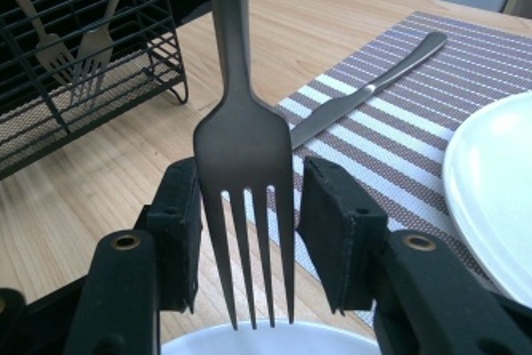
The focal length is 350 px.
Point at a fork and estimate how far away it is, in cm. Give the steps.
Location: (242, 135)
Edge pixels: (196, 154), (289, 142)
Size in the image = sqrt((289 - 196)**2 + (154 - 142)**2) = 94 px
Actual size ~ 2.2 cm
Depth = focal length * actual size / size in the image = 350 * 2.2 / 94 = 8.2 cm
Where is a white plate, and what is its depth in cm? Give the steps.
Location: (299, 338)
Edge pixels: (182, 337), (360, 337)
Size in the image = 360 - 182 = 178 px
Actual size ~ 7.3 cm
Depth = focal length * actual size / size in the image = 350 * 7.3 / 178 = 14.4 cm
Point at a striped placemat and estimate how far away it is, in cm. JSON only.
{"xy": [387, 143], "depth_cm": 24.0}
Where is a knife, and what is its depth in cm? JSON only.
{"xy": [337, 106], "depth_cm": 26.6}
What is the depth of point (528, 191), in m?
0.195
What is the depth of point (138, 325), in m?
0.048
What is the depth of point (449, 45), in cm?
30.9
